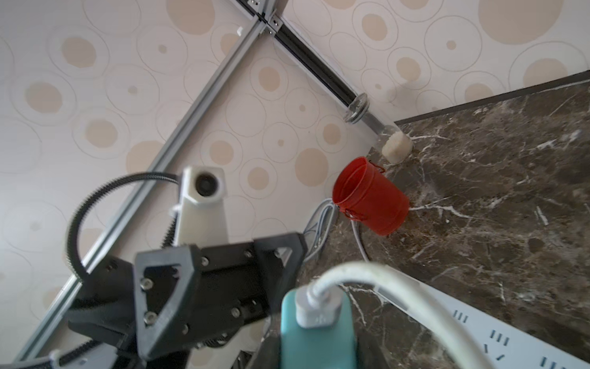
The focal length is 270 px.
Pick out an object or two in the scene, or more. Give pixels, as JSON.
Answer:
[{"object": "white cable", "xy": [414, 292]}]

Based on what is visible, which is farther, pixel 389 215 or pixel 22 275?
pixel 22 275

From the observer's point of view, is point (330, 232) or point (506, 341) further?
point (330, 232)

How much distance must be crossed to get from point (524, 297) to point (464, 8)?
0.407 meters

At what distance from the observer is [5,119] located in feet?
1.939

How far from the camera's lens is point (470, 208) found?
36.1 centimetres

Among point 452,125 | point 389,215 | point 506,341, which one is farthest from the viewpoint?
point 452,125

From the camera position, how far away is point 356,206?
1.484ft

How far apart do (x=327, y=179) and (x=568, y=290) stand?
601 mm

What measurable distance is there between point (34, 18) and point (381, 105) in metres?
0.780

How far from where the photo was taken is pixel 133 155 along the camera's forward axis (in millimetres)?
653

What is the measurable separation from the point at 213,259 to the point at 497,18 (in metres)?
0.509

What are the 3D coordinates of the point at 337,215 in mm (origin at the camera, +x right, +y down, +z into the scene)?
(117, 79, 699)

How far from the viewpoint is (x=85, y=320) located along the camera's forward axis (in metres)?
0.238

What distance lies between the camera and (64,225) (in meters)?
0.623

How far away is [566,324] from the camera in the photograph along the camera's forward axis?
0.211m

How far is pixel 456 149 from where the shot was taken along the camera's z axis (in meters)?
0.451

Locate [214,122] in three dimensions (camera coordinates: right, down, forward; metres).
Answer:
(-0.199, -0.145, 0.700)
